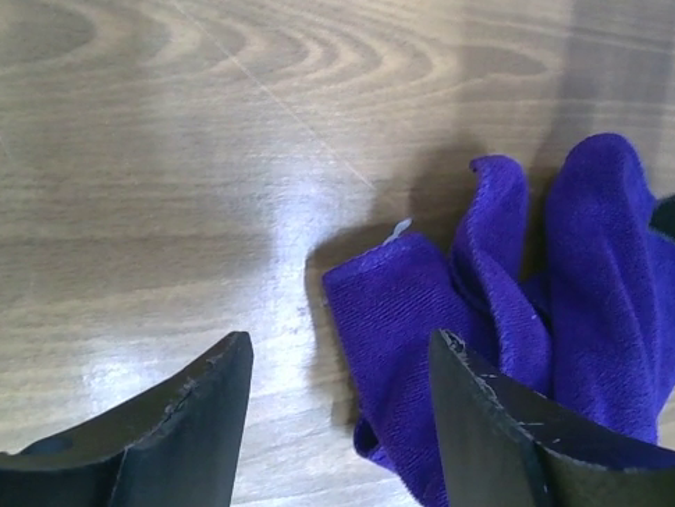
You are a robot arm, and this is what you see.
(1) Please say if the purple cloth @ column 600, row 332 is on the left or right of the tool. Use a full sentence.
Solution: Aligning the TCP with the purple cloth @ column 600, row 332 requires a shift to the right.
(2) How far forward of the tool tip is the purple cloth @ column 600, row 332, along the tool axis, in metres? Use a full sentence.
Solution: Measured along the approach axis, the fingertips are short of the purple cloth @ column 600, row 332 by 0.027 metres.
